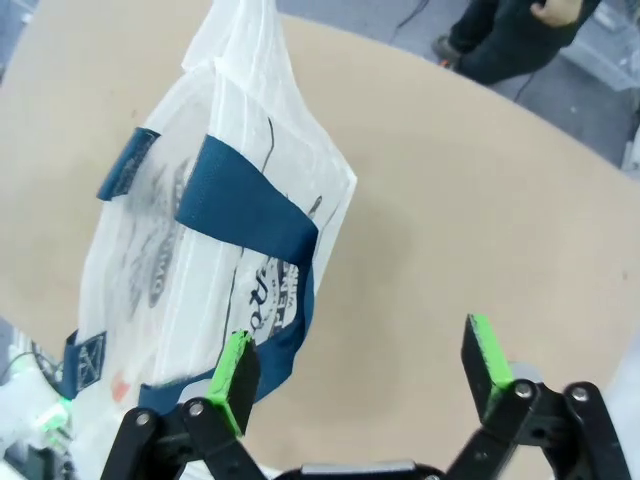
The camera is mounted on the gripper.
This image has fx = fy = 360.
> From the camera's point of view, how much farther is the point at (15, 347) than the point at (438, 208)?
Roughly 8.4 inches.
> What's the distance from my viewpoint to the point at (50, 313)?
Roughly 18.2 inches.
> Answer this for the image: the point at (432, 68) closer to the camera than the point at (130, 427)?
Nope.
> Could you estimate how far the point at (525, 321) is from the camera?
Roughly 16.9 inches.
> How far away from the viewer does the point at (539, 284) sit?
Roughly 16.7 inches.
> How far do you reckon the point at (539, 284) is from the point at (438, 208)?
Roughly 7.0 inches.
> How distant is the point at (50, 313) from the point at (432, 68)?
Roughly 26.3 inches.
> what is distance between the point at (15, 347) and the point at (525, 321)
Roughly 41.4 inches.
